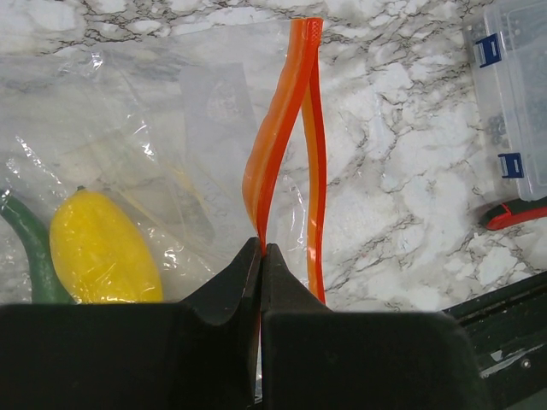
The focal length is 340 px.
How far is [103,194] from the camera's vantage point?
27.6cm

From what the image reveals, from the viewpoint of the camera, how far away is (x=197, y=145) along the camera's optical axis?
29.3 cm

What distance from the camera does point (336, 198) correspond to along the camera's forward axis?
331 millimetres

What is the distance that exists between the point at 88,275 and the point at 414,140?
1.054ft

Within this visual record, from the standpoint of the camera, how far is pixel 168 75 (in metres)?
0.282

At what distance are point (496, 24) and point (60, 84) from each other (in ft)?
1.278

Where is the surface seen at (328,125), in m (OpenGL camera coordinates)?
(0.051, 0.081, -0.322)

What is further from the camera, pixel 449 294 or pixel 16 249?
pixel 449 294

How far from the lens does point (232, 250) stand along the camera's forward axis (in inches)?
12.14

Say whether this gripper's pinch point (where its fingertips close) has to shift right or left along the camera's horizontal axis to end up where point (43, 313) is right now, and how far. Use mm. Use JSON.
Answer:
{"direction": "left", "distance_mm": 17}

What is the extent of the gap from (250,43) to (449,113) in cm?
22.2

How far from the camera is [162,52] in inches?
11.00

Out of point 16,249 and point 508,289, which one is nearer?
point 16,249

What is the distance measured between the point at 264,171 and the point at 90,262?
166 millimetres

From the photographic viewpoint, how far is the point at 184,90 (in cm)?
28.6

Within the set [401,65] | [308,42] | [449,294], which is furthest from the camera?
[449,294]

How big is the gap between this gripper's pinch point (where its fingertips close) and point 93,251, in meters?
0.143

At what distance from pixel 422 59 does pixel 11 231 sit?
1.340 feet

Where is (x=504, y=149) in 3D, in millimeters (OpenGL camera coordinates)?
(239, 63, -346)

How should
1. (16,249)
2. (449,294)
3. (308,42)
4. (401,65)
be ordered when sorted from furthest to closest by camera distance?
(449,294) > (401,65) > (16,249) > (308,42)

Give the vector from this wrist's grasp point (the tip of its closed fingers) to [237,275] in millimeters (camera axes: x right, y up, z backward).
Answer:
(-5, -1, 49)

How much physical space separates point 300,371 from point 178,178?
0.278 metres

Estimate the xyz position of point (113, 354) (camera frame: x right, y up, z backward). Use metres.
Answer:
(-0.015, -0.013, -0.030)

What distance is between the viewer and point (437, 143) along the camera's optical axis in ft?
1.168

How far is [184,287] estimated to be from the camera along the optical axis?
0.981ft

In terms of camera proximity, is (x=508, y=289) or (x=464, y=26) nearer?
(x=464, y=26)

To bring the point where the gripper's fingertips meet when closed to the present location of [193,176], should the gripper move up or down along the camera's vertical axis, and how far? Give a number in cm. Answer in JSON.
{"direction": "up", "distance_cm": 4.7}
